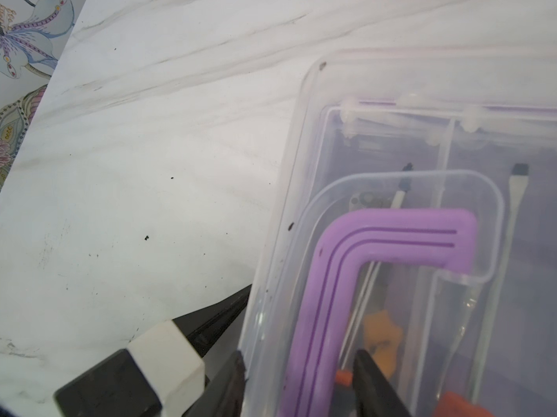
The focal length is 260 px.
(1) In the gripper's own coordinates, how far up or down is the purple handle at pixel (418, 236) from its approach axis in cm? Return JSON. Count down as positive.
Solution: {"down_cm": -4}
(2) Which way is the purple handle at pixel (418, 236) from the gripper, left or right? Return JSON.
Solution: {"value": "right"}
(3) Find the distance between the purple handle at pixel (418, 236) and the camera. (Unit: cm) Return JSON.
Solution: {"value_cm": 9}
